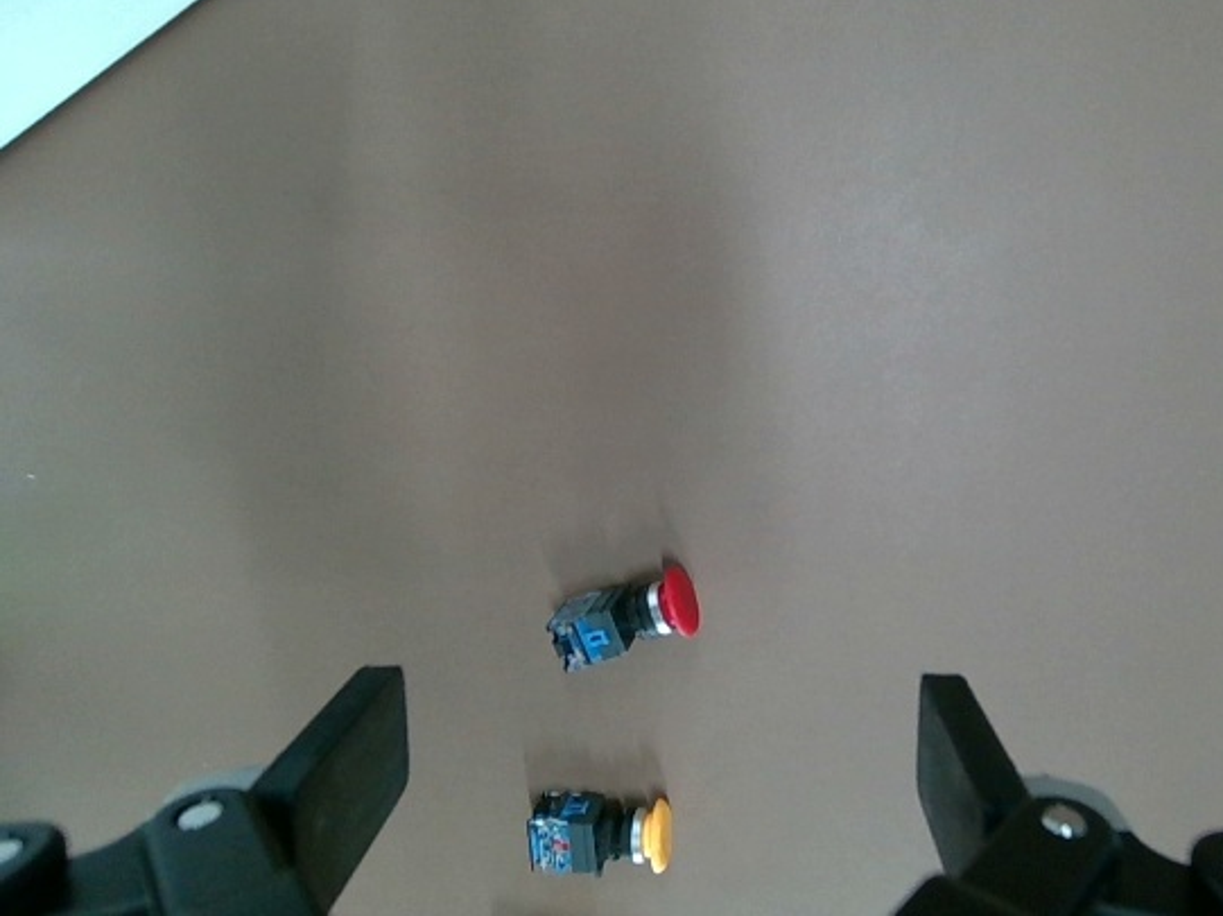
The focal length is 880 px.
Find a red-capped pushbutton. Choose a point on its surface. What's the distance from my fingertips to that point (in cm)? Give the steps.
Where the fingertips would meet: pixel (671, 695), depth ≈ 16.4 cm
Red-capped pushbutton: pixel (636, 611), depth ≈ 47.9 cm
Ahead = object depth − fingertip depth = 47.9 − 16.4 = 31.5 cm
Right of the fingertips ≈ -4.0 cm
Down from the fingertips ≈ 6.9 cm
Distance = √(ahead² + right² + down²) = √(31.5² + (-4.0)² + 6.9²) = 32.5 cm
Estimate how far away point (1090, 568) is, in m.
0.49
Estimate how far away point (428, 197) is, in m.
0.48
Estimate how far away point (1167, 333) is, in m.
0.47
